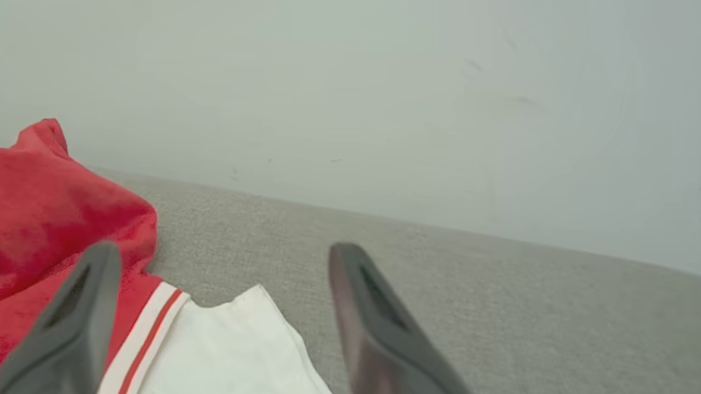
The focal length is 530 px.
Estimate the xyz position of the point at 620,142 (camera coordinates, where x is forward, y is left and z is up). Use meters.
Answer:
(0.578, -0.251, 0.051)

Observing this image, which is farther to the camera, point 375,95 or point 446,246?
point 375,95

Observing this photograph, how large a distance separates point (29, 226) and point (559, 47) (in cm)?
48.4

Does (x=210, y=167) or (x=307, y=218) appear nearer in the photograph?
(x=307, y=218)

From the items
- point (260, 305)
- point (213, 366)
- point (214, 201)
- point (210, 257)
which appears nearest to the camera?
point (213, 366)

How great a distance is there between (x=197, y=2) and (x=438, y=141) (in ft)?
0.928

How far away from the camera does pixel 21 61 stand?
0.544 metres

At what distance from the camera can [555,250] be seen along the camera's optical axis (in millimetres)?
451

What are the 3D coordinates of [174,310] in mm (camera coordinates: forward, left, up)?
(254, 88, -57)

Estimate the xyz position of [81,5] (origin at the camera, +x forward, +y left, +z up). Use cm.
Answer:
(52.1, 28.0, 20.6)

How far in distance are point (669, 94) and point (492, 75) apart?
6.08 inches

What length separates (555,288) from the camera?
387 mm

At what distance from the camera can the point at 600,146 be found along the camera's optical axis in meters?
0.581

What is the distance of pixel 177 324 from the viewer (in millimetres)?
256

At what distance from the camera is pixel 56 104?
56.4 cm

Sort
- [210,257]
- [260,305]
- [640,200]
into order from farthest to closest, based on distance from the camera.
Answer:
[640,200], [210,257], [260,305]

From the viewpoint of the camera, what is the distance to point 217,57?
545mm

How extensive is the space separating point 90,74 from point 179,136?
4.78 inches

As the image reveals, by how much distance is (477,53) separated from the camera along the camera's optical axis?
1.789ft

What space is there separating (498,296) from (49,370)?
322mm

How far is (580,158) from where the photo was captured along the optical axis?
1.923 feet

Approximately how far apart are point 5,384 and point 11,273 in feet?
0.657
